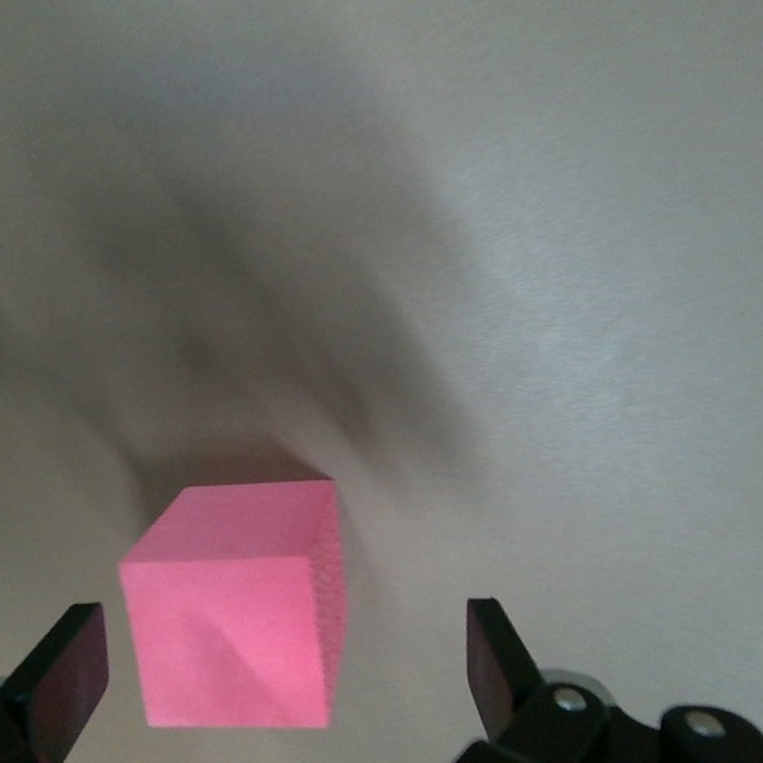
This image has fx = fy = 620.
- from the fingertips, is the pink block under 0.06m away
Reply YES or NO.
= YES
